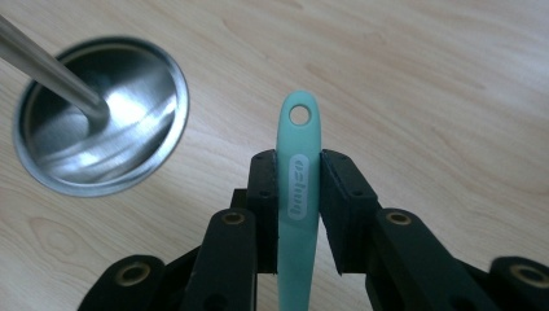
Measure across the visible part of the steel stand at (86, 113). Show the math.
Actual size ≈ 14.2 cm
Edge pixels: (20, 103), (182, 129)
Size in the image = √((182 - 20)² + (129 - 103)²) = 164 px
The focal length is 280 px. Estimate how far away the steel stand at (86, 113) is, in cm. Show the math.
Depth = focal length × actual size / size in the image = 280 × 14.2 / 164 = 24.2 cm
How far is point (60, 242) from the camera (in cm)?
21.0
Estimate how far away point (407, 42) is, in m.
0.253
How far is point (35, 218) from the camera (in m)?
0.215
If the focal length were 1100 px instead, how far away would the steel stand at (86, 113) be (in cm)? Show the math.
Depth = focal length × actual size / size in the image = 1100 × 14.2 / 164 = 95.2 cm
